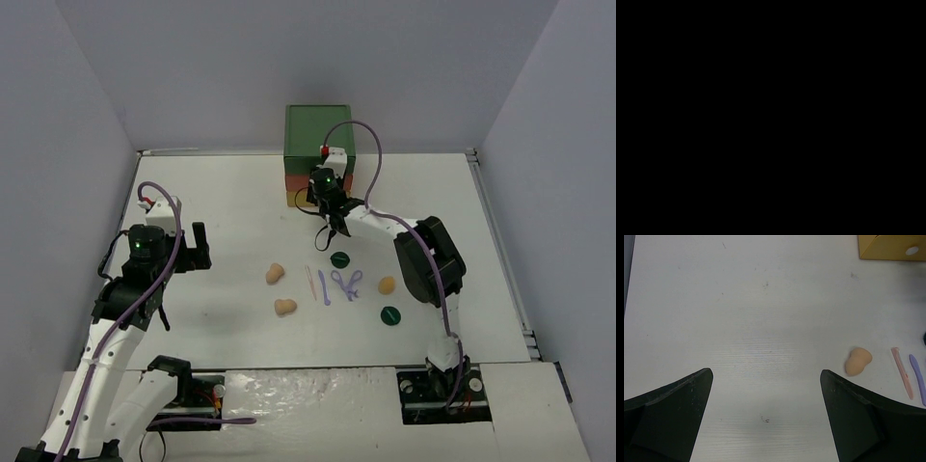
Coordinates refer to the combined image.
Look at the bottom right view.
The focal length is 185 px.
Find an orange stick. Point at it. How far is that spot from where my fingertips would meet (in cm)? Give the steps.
Where the fingertips would meet: pixel (766, 372), depth: about 14.9 cm
Orange stick: pixel (902, 372), depth: about 36.6 cm
Forward = object depth - fingertip depth = 36.6 - 14.9 = 21.7 cm
Right of the fingertips: about 26.6 cm
Down from the fingertips: about 2.4 cm
Total distance = sqrt(forward^2 + right^2 + down^2) = sqrt(21.7^2 + 26.6^2 + 2.4^2) = 34.4 cm
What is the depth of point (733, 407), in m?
0.341
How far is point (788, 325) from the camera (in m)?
0.373
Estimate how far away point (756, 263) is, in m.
0.395
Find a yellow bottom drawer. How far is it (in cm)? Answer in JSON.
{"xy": [888, 249], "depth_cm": 37.0}
